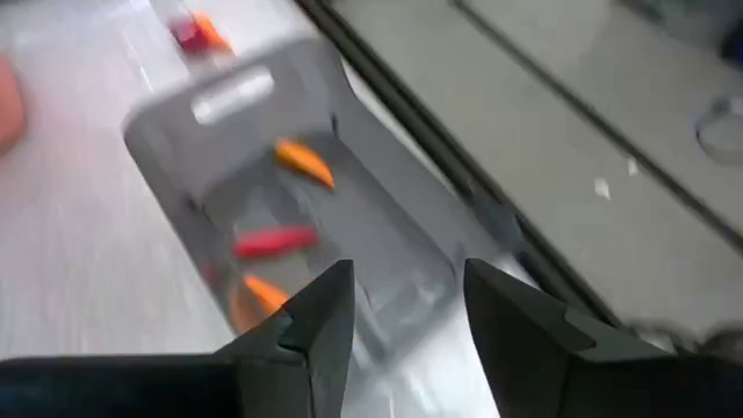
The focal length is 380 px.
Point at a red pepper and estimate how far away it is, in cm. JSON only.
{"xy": [267, 243], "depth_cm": 25.5}
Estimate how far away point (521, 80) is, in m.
1.402
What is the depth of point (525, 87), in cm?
138.5
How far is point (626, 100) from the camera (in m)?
1.347
